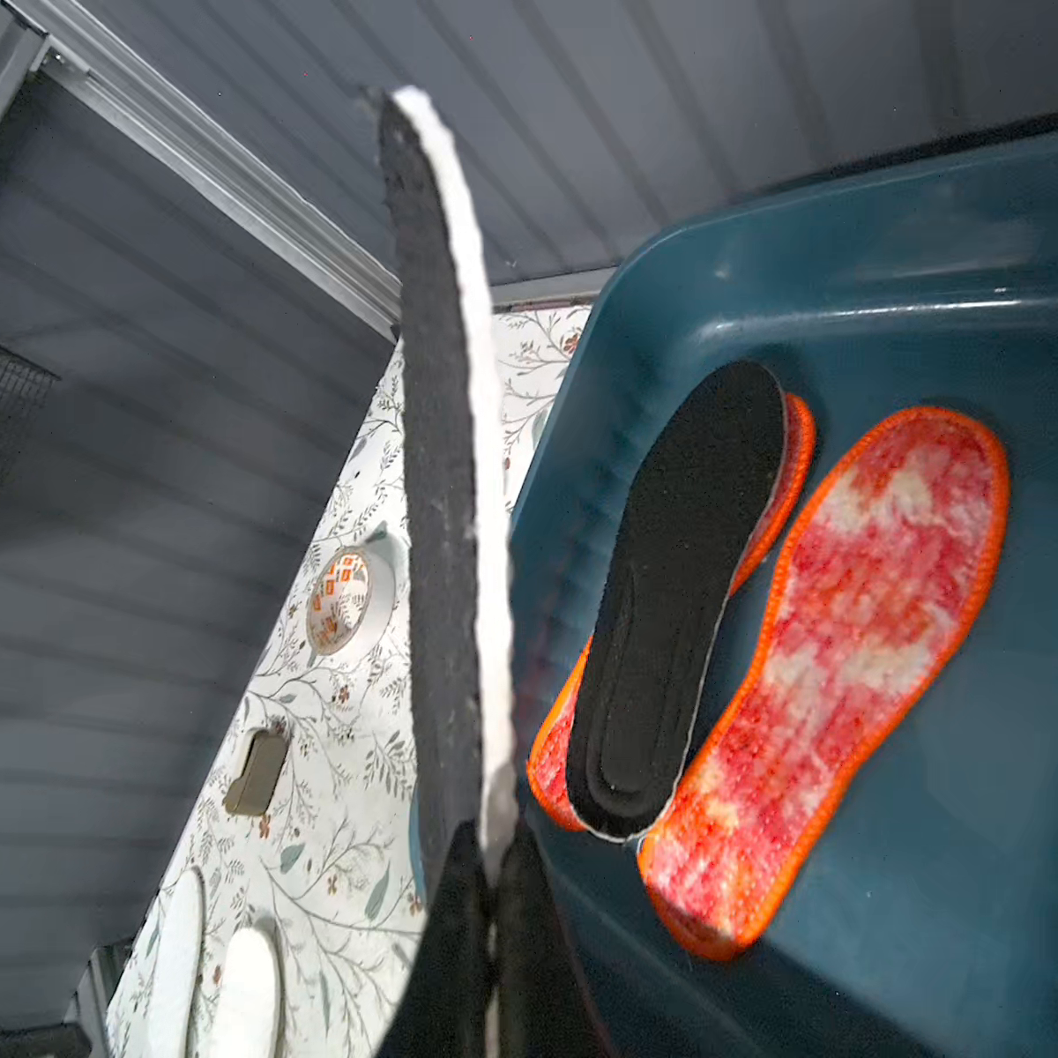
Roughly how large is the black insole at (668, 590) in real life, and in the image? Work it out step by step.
Real size ≈ 23.5 cm
Edge pixels: (592, 828), (742, 362)
Apparent size = √((742 - 592)² + (828 - 362)²) = 490 px
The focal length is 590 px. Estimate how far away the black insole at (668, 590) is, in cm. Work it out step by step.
Distance from the camera = focal length × real size / apparent size = 590 × 23.5 / 490 = 28.3 cm
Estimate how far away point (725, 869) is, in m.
0.250
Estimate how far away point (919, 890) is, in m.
0.214
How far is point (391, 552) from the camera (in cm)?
51.2
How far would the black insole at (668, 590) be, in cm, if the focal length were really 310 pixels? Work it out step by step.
Distance from the camera = focal length × real size / apparent size = 310 × 23.5 / 490 = 14.9 cm
